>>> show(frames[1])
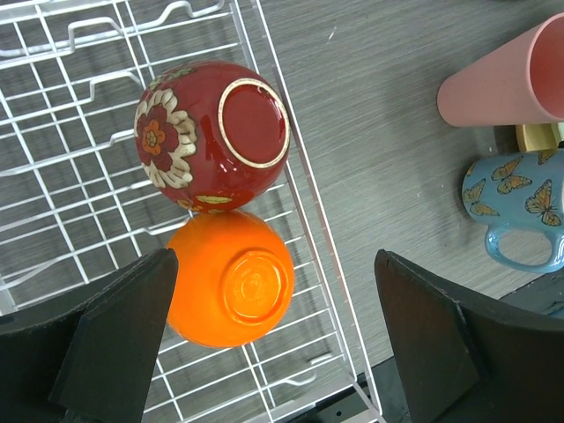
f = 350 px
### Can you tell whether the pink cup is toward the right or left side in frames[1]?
right

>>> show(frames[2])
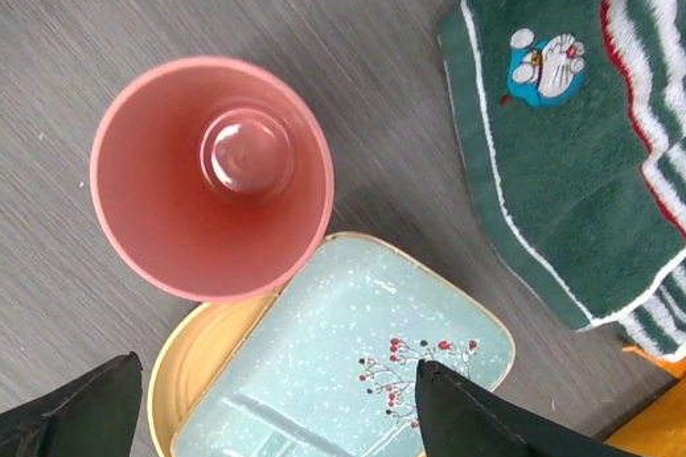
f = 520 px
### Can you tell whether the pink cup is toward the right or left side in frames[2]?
left

